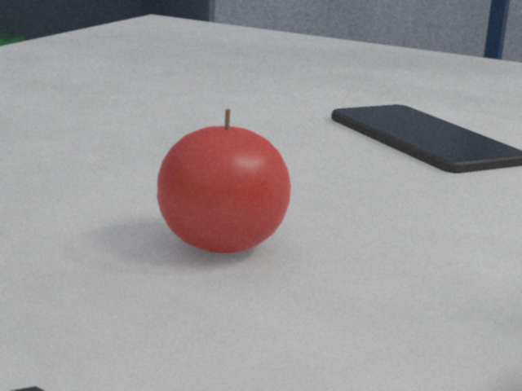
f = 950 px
In camera coordinates, the phone @ (429, 138) has a depth of 27 inches.
Along the camera's viewing axis, point (214, 161) is 18 inches out.
The straight-line distance between point (321, 21) and the phone @ (429, 138) is 100 inches.
The camera sees point (321, 21) at a depth of 125 inches.
For point (345, 254) versus point (277, 142), closer to the camera is point (345, 254).
Between point (345, 254) and point (485, 99), the distance is 17 inches.
Point (461, 298) and point (485, 99) differ in depth, and the closer of them is point (461, 298).
Relative to the camera, point (258, 231) sits at a depth of 18 inches.
